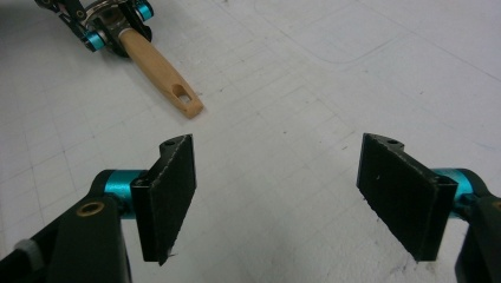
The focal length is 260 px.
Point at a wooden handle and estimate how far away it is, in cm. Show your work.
Location: (154, 64)
Endpoints: (151, 81), (169, 64)
Apparent size = √((169 - 151)² + (81 - 64)²) = 25 px
Actual size ≈ 2.1 cm
Distance = focal length · actual size / apparent size = 260 · 2.1 / 25 = 21.8 cm
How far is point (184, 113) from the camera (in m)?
0.207
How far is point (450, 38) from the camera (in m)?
0.241
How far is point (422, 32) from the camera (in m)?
0.249
